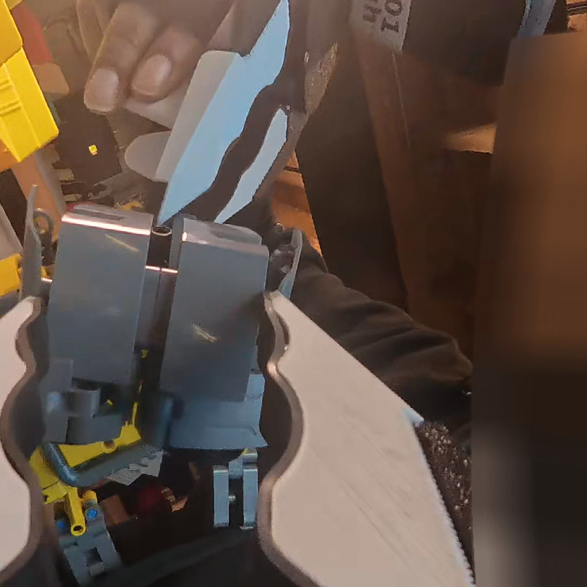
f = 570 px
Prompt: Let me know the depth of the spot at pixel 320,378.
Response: It's roughly 10.7 cm from the lens.

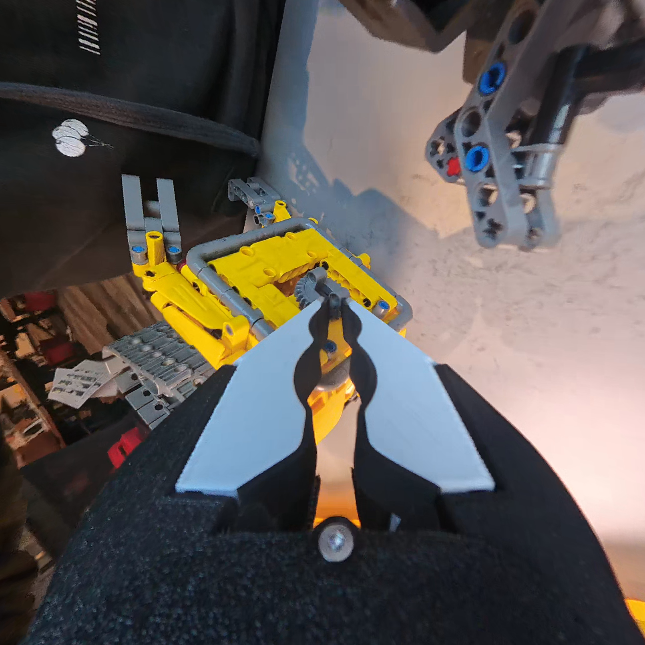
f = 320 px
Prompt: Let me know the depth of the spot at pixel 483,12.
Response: It's roughly 6.2 cm from the lens.

